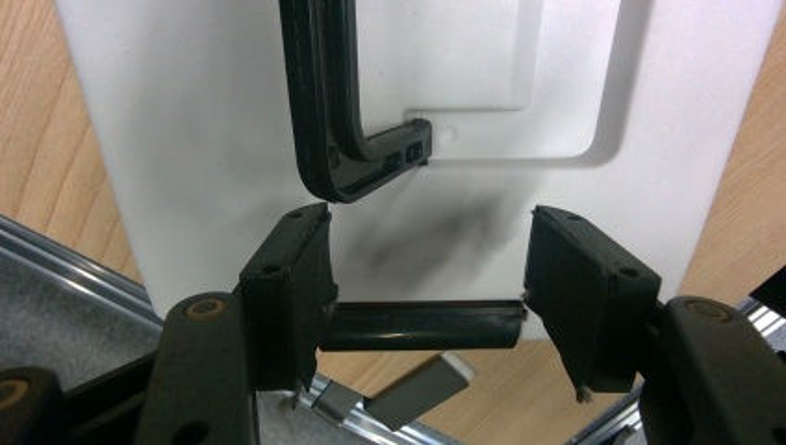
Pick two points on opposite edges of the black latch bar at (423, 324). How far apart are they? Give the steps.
Real size ≈ 1.7 cm
Edge pixels: (423, 301), (423, 349)
Size in pixels = 349 − 301 = 48 px
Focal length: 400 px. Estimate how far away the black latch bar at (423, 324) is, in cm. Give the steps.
Depth = focal length × real size / size in pixels = 400 × 1.7 / 48 = 14.2 cm
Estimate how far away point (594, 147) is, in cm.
11.4
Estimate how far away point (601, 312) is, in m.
0.070
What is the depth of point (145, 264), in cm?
12.4
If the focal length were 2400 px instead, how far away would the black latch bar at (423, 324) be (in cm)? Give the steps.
Depth = focal length × real size / size in pixels = 2400 × 1.7 / 48 = 85.0 cm
